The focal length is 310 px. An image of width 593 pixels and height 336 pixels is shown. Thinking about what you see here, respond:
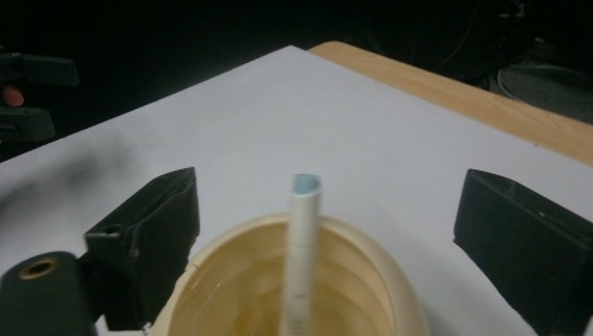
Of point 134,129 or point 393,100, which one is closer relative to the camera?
point 393,100

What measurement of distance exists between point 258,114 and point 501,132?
0.891 feet

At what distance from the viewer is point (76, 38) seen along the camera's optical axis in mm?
520

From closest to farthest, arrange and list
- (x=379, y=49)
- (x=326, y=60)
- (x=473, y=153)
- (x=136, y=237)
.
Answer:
(x=136, y=237), (x=473, y=153), (x=326, y=60), (x=379, y=49)

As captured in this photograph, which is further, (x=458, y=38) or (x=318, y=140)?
(x=458, y=38)

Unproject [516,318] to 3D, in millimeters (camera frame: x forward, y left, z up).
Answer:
(182, -133, -91)

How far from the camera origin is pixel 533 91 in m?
1.43

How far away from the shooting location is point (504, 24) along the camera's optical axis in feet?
4.58

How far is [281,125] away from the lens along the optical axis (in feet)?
1.19

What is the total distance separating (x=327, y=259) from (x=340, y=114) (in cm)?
24.3

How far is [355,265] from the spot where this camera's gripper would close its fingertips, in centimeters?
4.8

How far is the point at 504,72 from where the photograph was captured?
62.32 inches

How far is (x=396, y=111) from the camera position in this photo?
1.160ft

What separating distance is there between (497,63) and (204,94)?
165.8cm

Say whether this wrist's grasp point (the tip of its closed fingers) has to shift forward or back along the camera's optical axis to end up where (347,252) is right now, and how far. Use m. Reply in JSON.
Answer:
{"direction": "forward", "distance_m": 0.021}

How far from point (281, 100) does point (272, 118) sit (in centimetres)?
4.3

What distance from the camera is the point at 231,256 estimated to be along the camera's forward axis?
0.451 ft

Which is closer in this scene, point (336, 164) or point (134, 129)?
point (336, 164)

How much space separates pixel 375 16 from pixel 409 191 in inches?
57.38

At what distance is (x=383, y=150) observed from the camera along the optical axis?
0.31m

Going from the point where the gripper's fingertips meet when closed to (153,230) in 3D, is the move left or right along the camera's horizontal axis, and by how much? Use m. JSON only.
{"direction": "left", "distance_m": 0.040}

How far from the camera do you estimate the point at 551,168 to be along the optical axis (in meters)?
0.26

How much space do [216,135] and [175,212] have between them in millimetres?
303

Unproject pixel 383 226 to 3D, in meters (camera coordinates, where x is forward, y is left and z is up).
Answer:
(0.242, -0.070, -0.047)

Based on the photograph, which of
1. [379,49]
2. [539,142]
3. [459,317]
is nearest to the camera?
[459,317]

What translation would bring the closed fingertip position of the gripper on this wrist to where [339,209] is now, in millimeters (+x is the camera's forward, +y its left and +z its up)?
(147, -28, -29)

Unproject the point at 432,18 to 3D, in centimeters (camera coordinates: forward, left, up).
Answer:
(133.0, -60.2, 65.5)
